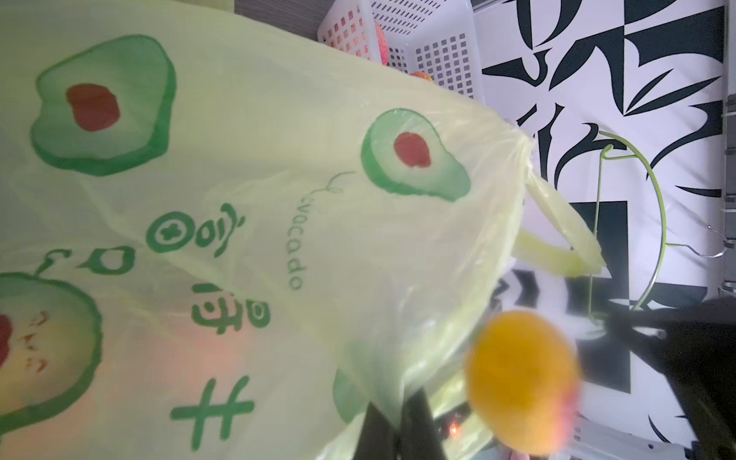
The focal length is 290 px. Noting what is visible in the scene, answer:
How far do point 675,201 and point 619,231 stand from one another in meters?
0.106

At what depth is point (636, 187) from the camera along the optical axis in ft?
1.830

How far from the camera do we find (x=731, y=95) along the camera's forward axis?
0.435 metres

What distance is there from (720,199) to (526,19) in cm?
51.3

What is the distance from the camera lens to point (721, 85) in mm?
452

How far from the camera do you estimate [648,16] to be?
49.6 cm

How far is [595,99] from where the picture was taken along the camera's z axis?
575 mm

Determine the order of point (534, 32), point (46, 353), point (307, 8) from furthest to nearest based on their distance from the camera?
1. point (534, 32)
2. point (307, 8)
3. point (46, 353)

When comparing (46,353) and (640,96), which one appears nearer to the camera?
(46,353)

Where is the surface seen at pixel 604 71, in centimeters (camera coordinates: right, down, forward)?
(49.4, -31.0, 55.6)

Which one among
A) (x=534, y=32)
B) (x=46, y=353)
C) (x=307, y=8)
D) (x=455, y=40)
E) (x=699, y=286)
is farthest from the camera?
(x=534, y=32)

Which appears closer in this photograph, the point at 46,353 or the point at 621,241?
the point at 46,353

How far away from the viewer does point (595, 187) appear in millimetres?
606

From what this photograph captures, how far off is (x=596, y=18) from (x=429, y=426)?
2.629 ft

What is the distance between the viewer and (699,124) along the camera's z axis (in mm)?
480

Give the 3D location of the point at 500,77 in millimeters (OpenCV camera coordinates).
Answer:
(332, -357, 689)

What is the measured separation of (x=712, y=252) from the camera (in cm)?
50.1

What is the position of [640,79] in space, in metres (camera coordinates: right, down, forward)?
(0.539, -0.279, 0.522)

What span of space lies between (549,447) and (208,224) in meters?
0.216

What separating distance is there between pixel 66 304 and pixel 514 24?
0.849 metres

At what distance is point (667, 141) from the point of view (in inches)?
20.21

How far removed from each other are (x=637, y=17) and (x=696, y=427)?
2.243 feet

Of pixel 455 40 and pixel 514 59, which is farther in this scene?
pixel 514 59
